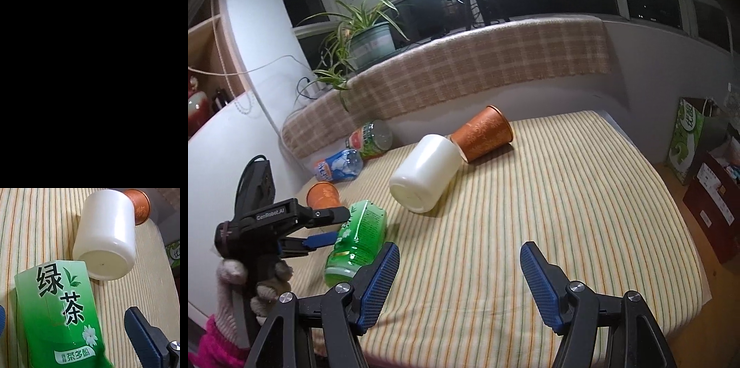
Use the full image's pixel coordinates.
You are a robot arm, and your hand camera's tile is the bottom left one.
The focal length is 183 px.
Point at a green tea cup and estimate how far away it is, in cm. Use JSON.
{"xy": [65, 339], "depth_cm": 10.8}
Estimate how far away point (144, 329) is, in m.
0.09
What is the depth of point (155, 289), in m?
0.34
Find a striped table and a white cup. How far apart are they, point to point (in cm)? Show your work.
Striped table: at (9, 190), depth: about 19.2 cm
White cup: at (105, 234), depth: about 17.3 cm
Gap across the image: about 11.6 cm
Depth gap = 19.2 - 17.3 = 1.9 cm
Straight-line distance = sqrt(gap across the image^2 + depth gap^2) = sqrt(11.6^2 + 1.9^2) = 11.8 cm
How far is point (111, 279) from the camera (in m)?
0.21
